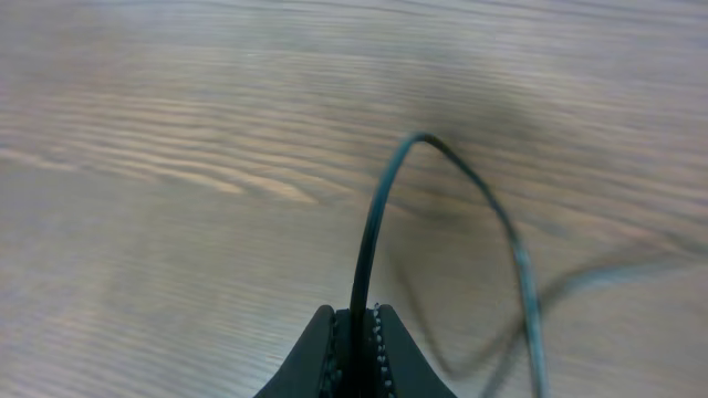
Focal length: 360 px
Input: I want to know how far the surface at <565, 122> is from the camera. (in m) Roughly is fine.
Output: 0.27
Input: Work out how far the surface at <180, 171> is from the camera's viewpoint. (in m) Roughly is fine.
Output: 0.30
Input: Find the distance between the surface at <289, 106> and the camera. (in m) Roughly is fine.
Output: 0.31
Input: What's the depth to the surface at <329, 221>? (in m) Roughly is fine.
Output: 0.27
Input: Could you figure out which of the surface at <341, 87> and the surface at <25, 67> is farther away?
Output: surface at <25, 67>
Input: How far from the camera would you say the surface at <532, 147> is? (in m) Roughly is fine.
Output: 0.27
